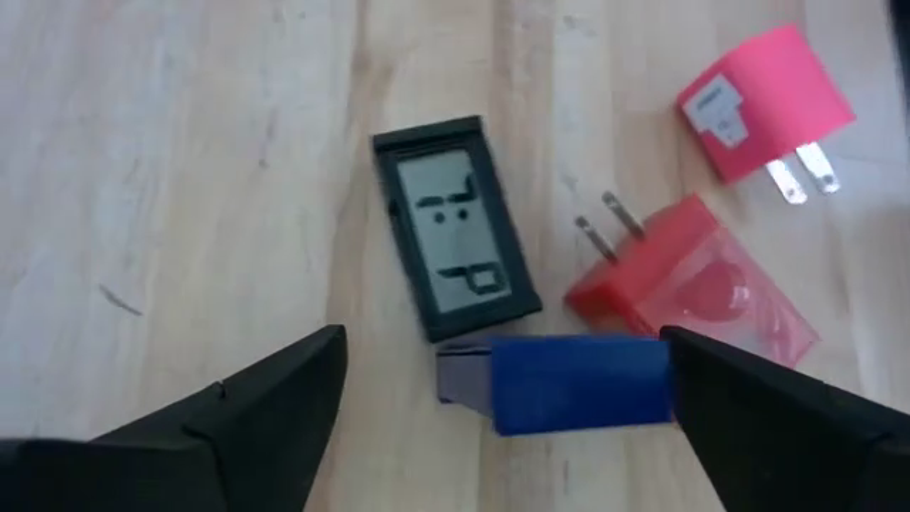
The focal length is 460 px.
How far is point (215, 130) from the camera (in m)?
0.14
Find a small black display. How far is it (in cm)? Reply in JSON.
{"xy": [454, 268], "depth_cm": 13.4}
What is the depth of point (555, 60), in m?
0.17
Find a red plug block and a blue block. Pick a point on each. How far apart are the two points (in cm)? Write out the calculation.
Red plug block: pixel (694, 285), depth ≈ 13.4 cm
Blue block: pixel (577, 383), depth ≈ 8.0 cm
Offset in the image plane ≈ 5.0 cm
Depth offset = 13.4 - 8.0 = 5.4 cm
Total distance = √(offset in the image plane² + depth offset²) = √(5.0² + 5.4²) = 7.4 cm
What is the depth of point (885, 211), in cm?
19.0
